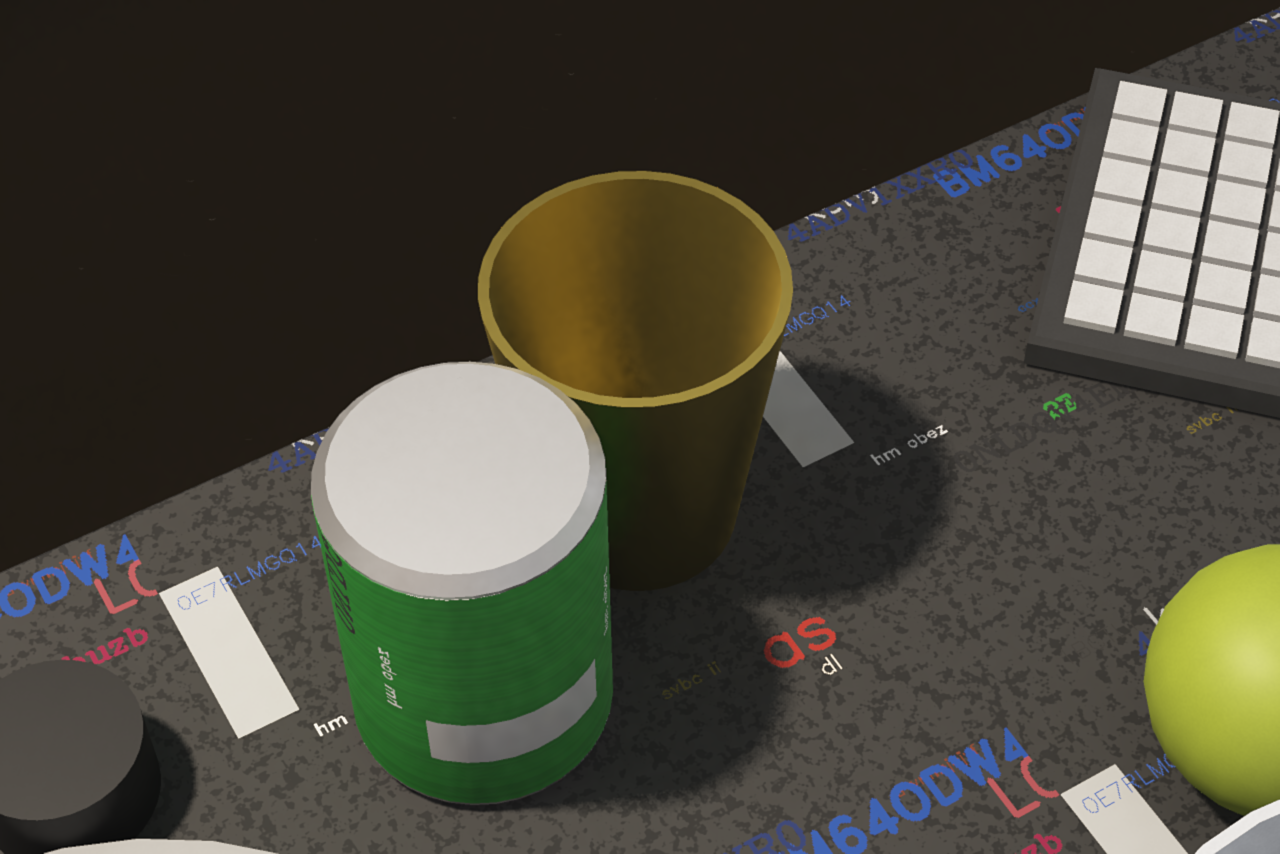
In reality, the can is 7.1cm wide.
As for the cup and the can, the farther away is the cup.
